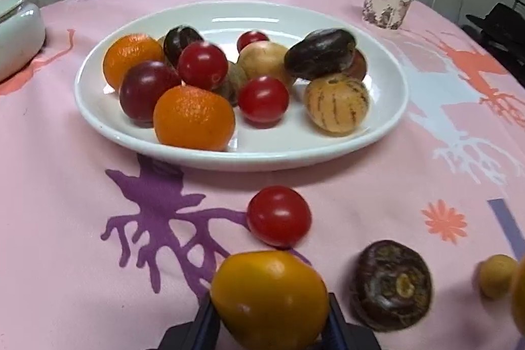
Q: If a scanner moves across this frame left to right, which of the small tan fruit located at <496, 275> or the dark brown fruit located at <391, 285> gets scanned earlier?
A) the dark brown fruit
B) the small tan fruit
A: A
Q: After a quarter turn clockwise, is the small tan fruit located at <496, 275> below or above the yellow-orange fruit located at <270, 302>?
A) above
B) below
A: B
Q: To approach the red tomato located at <279, 216> from the side facing the dark brown fruit located at <391, 285>, do I come in from the left or right, in the camera view?
A) left
B) right
A: B
Q: In a top-to-bottom list of what's in the photo, would the red tomato located at <279, 216> be placed after the yellow-orange fruit located at <270, 302>?
A) no
B) yes
A: A
Q: If you ran a tape measure from the lens to each object, which of the yellow-orange fruit located at <270, 302> or the small tan fruit located at <496, 275> would give the smaller reading?
A) the yellow-orange fruit
B) the small tan fruit
A: A
